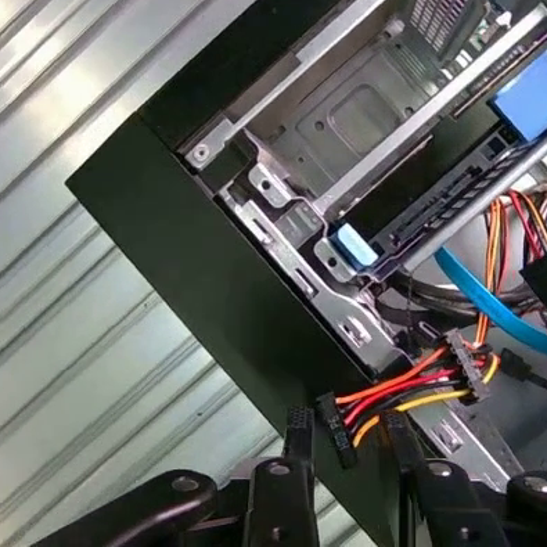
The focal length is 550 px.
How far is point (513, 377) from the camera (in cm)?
35.0
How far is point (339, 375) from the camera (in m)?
0.182
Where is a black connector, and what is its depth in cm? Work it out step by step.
Location: (327, 407)
Edge pixels: (323, 396), (351, 467)
Apparent span = sqrt((351 - 323)^2 + (467 - 396)^2) = 76 px
True span ≈ 2.3 cm
Depth = focal length * true span / apparent span = 550 * 2.3 / 76 = 16.6 cm
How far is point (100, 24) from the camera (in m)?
0.367
